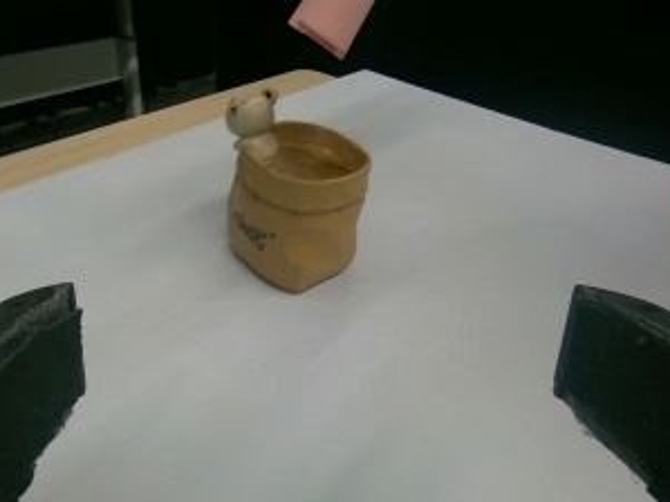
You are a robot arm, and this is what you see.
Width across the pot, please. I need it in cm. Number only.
7.7
